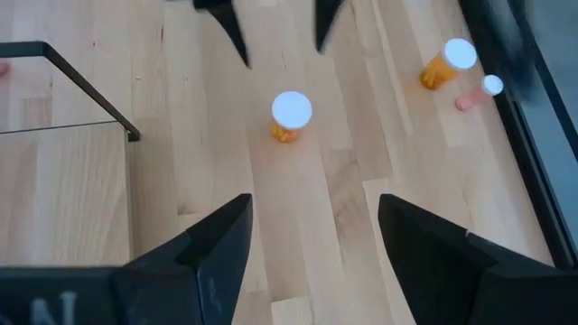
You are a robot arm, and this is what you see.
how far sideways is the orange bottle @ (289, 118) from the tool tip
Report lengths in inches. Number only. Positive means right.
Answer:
-0.4
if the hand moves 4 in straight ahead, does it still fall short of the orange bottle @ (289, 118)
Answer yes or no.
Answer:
yes
